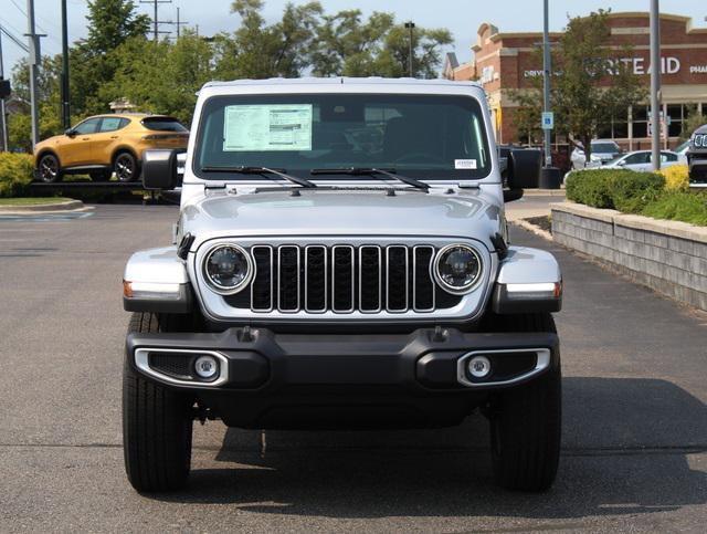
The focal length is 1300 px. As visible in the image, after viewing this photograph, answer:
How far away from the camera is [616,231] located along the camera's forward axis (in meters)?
16.1

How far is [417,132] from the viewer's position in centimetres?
717

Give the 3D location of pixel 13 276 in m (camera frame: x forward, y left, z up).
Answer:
(15.60, 4.08, -0.12)

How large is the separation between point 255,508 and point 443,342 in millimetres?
1196

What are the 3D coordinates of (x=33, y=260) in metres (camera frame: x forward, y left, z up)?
(17.67, 4.35, 0.09)

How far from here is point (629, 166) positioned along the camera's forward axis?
42.2 meters

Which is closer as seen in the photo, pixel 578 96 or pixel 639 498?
pixel 639 498

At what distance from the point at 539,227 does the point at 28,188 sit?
48.5 ft

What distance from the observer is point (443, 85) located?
7.38 m

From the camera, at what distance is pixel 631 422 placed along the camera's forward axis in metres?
7.52

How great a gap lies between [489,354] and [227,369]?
107 cm

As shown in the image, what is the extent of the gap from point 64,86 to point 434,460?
34697mm

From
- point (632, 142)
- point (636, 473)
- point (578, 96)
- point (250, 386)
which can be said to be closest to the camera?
point (250, 386)

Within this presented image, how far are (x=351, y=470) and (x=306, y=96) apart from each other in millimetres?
2105

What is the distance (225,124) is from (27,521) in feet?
8.44

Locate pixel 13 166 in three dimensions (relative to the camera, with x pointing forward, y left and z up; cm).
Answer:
(3197, 836, 247)

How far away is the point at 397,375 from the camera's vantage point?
527 cm

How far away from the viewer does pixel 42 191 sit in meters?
33.0

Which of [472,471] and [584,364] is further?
[584,364]

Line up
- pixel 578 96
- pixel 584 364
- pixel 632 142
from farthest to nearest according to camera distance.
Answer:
1. pixel 632 142
2. pixel 578 96
3. pixel 584 364

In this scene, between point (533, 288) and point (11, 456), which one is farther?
point (11, 456)

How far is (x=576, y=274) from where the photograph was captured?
16047 mm

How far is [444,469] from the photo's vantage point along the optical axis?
21.4 ft
